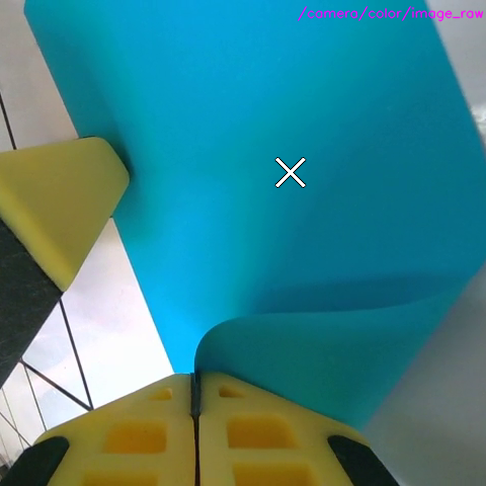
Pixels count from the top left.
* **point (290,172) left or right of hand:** Right
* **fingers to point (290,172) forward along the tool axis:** 6 mm
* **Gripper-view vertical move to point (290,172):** Up
